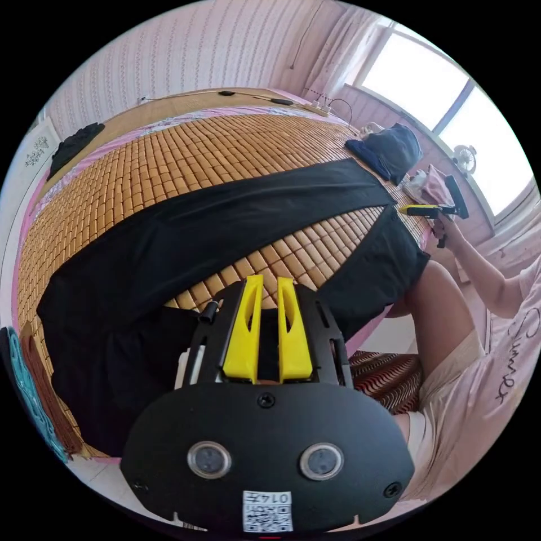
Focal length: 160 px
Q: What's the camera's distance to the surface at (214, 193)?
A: 256 mm
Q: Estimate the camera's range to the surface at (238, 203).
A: 260 mm
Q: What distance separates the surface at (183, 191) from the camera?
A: 257 mm
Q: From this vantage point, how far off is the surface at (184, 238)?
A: 216 mm
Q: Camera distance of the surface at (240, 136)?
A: 370 mm
